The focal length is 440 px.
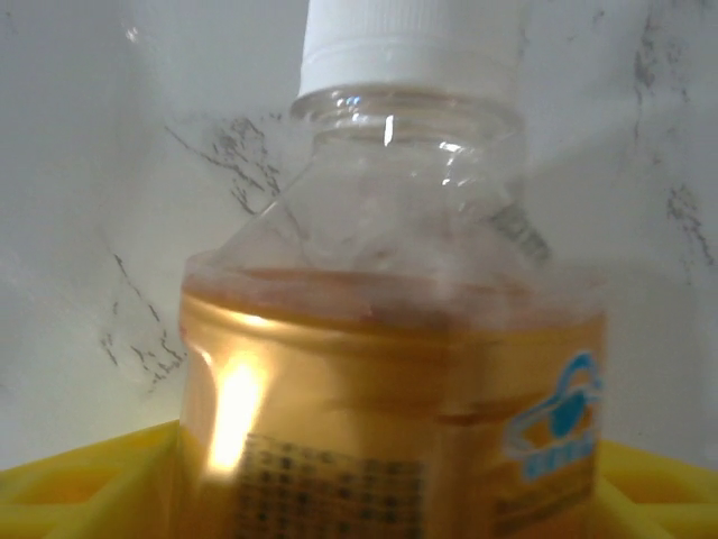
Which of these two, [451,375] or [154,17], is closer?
[451,375]

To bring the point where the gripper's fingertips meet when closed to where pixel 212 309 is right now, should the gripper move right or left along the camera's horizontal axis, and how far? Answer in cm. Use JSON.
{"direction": "left", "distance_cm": 2.2}

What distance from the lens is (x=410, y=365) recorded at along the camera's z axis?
6.1 centimetres

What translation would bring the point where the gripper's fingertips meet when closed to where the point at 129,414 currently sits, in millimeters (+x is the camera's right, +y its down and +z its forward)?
(-51, -5, 4)

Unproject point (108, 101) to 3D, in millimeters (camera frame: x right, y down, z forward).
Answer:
(-50, -34, 87)

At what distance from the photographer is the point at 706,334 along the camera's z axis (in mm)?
102

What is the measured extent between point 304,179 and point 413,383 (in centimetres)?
5.0

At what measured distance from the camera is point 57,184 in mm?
89

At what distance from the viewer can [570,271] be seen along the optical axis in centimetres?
9.8

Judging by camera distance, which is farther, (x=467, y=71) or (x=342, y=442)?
(x=467, y=71)

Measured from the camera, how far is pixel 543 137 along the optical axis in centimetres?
9.3

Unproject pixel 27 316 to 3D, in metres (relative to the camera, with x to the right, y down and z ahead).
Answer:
(-0.070, 0.009, 0.092)

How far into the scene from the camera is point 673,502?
6.8cm

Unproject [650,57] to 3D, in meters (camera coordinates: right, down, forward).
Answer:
(0.061, -0.045, 0.092)

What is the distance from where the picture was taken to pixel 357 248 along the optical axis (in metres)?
0.086

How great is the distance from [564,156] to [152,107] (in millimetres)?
86

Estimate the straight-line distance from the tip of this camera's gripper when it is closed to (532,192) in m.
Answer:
0.065

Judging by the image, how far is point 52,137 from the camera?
0.087 m

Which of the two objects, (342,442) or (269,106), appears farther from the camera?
(269,106)

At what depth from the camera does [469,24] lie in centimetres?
8.9

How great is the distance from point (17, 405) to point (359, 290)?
80mm

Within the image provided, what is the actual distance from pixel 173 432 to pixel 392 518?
0.157 ft

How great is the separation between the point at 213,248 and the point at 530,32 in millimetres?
79
